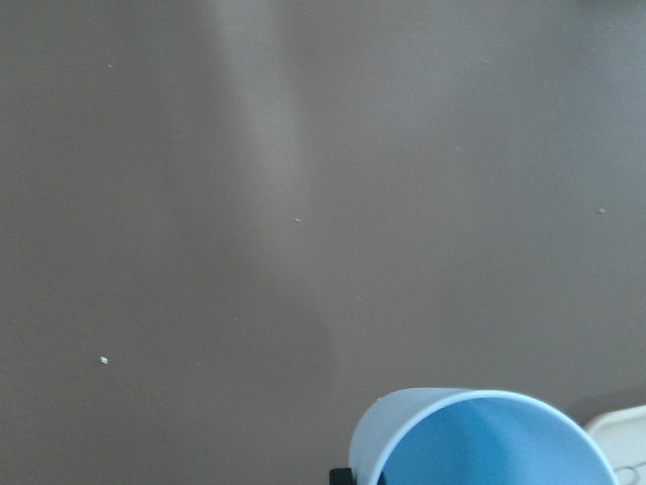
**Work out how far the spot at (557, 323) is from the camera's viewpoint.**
29.5 cm

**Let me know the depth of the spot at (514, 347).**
29.1 cm

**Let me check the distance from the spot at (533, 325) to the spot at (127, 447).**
25.2 cm

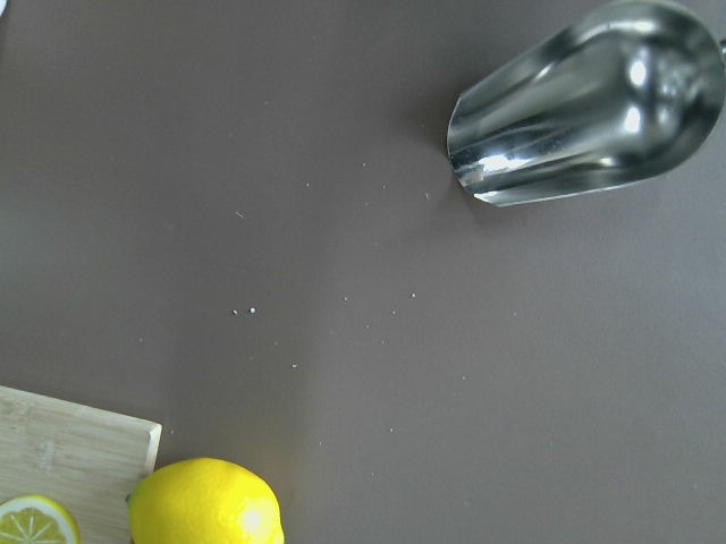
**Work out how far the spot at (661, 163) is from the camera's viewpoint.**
29.6 cm

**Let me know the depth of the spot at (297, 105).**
33.2 cm

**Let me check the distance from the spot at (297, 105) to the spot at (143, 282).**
15.0 cm

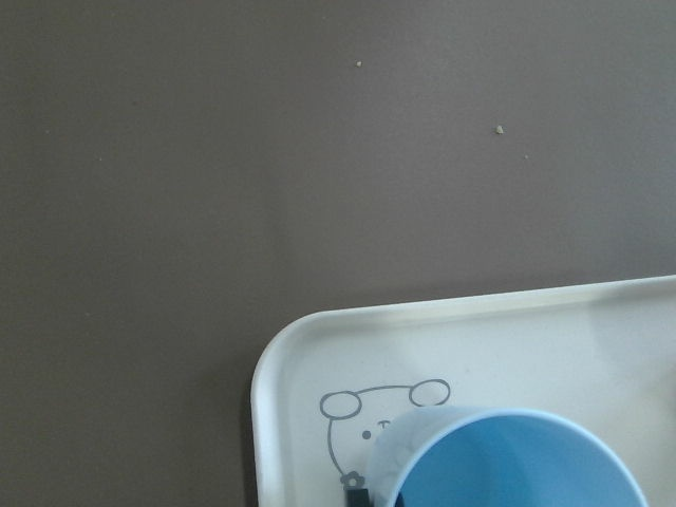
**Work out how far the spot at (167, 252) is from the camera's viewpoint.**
22.4 cm

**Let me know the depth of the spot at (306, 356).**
21.9 cm

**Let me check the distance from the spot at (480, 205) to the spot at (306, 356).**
11.3 cm

